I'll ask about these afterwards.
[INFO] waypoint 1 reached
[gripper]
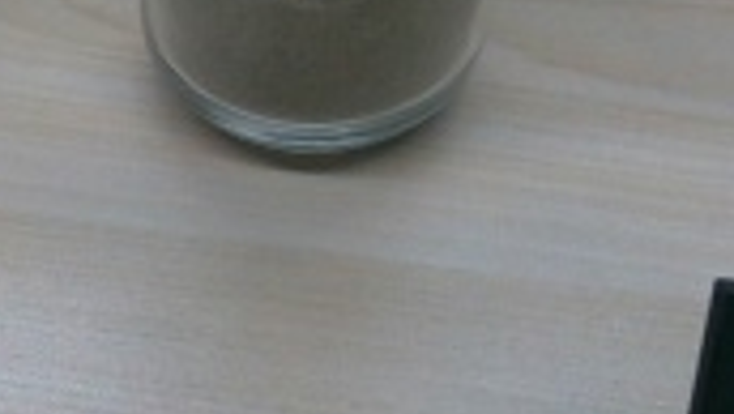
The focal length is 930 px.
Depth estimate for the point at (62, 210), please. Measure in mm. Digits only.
196
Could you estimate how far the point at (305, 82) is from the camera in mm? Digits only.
196
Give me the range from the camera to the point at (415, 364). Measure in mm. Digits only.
182
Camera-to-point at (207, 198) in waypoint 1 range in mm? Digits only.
203
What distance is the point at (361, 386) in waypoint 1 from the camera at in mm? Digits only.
178
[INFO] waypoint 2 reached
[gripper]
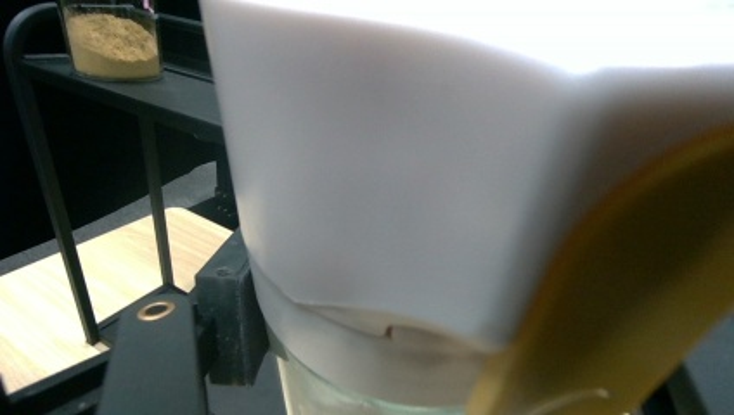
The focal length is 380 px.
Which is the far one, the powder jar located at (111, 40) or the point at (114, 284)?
point at (114, 284)
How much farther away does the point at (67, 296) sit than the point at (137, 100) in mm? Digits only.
149
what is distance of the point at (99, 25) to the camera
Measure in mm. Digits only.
269
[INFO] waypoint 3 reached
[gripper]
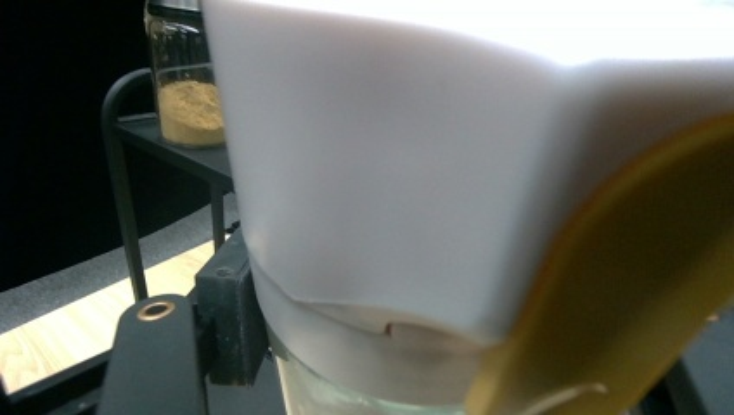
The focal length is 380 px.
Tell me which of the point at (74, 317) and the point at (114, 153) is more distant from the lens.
point at (74, 317)
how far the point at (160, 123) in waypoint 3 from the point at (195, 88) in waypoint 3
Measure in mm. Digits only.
39
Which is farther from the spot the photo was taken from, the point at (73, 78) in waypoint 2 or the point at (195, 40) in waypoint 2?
point at (195, 40) in waypoint 2
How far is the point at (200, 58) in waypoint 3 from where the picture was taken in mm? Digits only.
282
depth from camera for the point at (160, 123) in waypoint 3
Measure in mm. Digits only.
291
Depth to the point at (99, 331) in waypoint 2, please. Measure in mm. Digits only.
370
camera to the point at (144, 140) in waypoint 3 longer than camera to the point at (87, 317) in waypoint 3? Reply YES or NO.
NO
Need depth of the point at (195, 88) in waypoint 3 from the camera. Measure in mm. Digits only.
287
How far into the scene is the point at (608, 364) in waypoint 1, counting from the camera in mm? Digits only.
188
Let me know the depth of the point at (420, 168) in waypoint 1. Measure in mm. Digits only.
215
